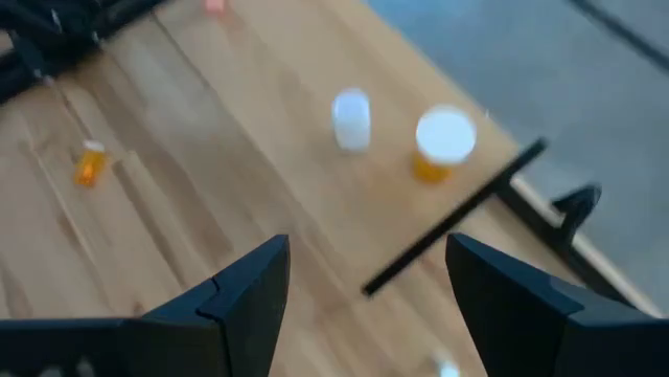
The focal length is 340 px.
* **TCP to the white bottle seen at (351, 118) along tool axis (inches):** 7
* **TCP aim correction toward the white cap seen at (446, 129) (inches):** right 3, up 0
* **Up/down (gripper camera) from the gripper's centerline to the white bottle seen at (351, 118):** up
